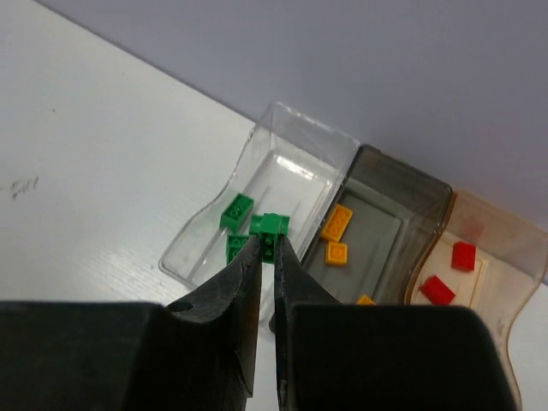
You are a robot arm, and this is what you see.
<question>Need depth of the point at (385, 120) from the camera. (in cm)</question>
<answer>Approximately 25.6cm.</answer>
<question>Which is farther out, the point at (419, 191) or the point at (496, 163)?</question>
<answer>The point at (419, 191), it's more distant.</answer>
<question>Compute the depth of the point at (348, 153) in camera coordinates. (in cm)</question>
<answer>It's 28.2cm away.</answer>
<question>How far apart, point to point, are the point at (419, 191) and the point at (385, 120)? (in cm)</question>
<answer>About 6.9cm.</answer>
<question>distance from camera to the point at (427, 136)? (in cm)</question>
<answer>24.7cm, roughly.</answer>
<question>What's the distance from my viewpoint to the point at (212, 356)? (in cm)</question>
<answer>The camera is 5.0cm from the point at (212, 356).</answer>
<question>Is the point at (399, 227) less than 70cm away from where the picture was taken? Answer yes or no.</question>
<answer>yes</answer>
